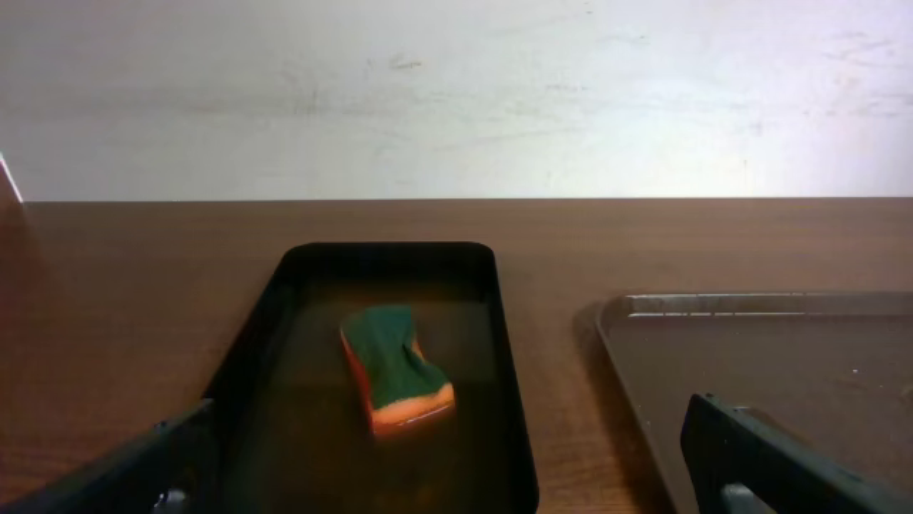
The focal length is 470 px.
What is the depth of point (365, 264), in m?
0.44
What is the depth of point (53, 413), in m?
0.31
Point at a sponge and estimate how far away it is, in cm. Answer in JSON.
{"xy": [404, 386], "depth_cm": 29.7}
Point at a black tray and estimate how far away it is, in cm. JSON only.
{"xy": [308, 464], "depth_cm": 27.6}
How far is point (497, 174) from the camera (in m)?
0.61
